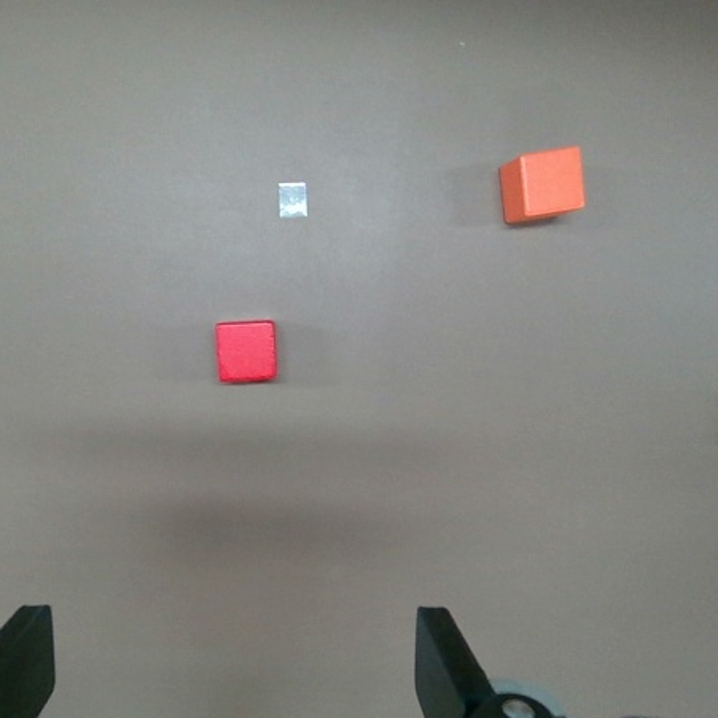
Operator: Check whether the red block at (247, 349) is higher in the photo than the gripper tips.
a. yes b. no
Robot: a.
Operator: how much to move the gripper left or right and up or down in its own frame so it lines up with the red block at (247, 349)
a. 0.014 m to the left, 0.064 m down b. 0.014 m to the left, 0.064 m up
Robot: b.
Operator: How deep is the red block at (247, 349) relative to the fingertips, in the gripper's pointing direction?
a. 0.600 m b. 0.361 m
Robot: b.
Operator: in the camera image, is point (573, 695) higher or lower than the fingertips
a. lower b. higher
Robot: a.
